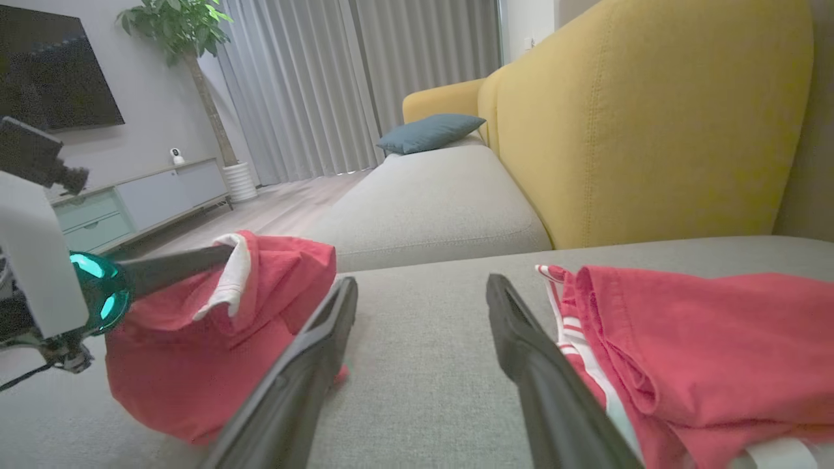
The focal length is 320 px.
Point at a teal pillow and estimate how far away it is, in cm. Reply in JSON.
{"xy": [427, 134], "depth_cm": 160.8}
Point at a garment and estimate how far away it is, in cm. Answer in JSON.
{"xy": [198, 341], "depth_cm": 21.5}
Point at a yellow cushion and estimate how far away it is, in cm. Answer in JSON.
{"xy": [653, 98], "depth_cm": 40.3}
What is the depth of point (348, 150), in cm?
369.0
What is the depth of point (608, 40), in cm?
40.6
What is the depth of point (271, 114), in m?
3.613
